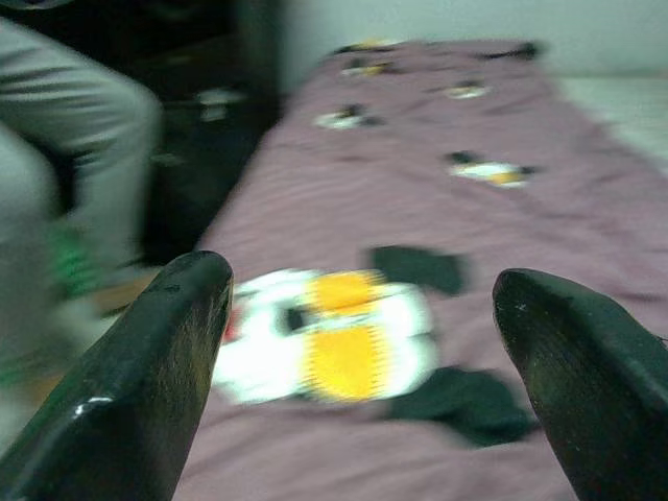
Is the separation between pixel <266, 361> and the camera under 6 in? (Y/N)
N

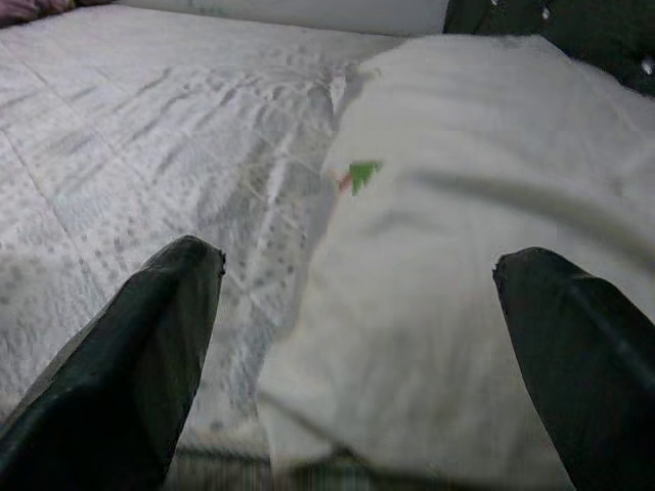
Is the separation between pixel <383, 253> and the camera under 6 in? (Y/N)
N

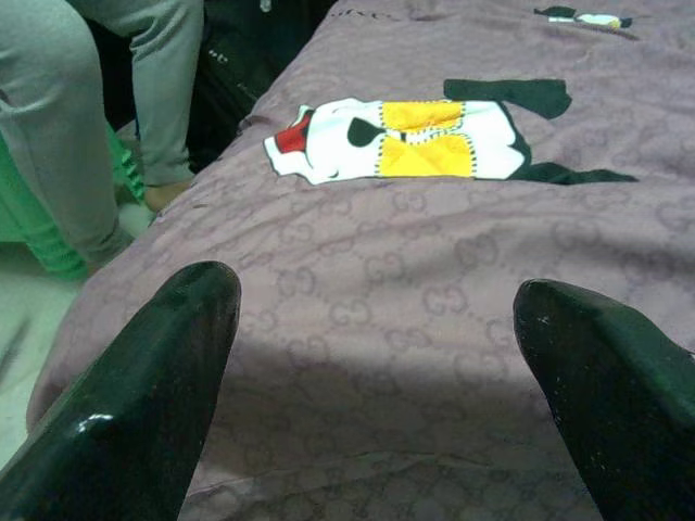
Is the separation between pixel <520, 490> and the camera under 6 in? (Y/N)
N

